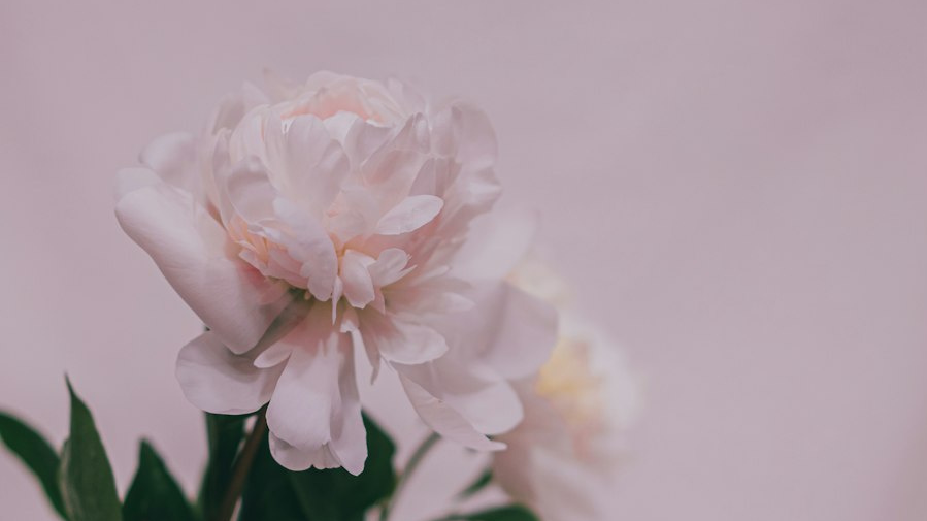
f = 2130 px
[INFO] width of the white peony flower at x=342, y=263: 5.3 inches
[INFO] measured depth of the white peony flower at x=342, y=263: 25.9 inches
